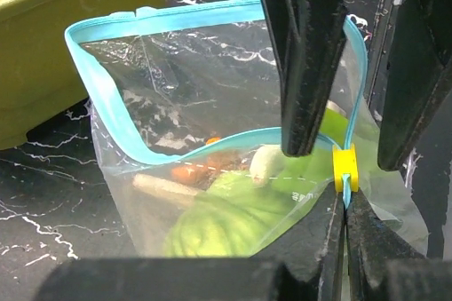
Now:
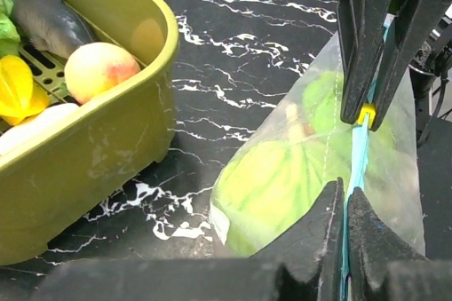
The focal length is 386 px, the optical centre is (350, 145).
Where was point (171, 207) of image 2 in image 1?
[157, 116]
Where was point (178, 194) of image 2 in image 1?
[165, 103]
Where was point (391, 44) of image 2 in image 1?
moved
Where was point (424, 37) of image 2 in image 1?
moved
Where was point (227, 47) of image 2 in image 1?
out of view
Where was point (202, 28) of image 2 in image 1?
out of view
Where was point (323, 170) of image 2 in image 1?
hidden
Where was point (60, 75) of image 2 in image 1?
out of view
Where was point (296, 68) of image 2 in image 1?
out of view
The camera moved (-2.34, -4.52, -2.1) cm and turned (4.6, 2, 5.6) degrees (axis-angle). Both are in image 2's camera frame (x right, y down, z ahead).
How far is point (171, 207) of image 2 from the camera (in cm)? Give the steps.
Match in image 1: (157, 116)
Lens distortion: small
Corrected for the turn = (157, 116) rotated by (-4.6, -2, -5.6) degrees = (140, 167)
Parallax in y = 167 - 207 = -40 px
Pixels from centre = 167 - 145 = 22 px
Depth = (focal length * move down - pixels from centre * move ahead) / parallax = (386 * (-4.52) - 22 * (-2.1)) / (-40) = (-1744.72 - (-46.2)) / (-40) = -1698.52 / (-40) = 42.5 cm
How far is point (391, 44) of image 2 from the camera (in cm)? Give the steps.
Match in image 1: it moved, so can't triangulate
Depth by eye ~ 20.0 cm
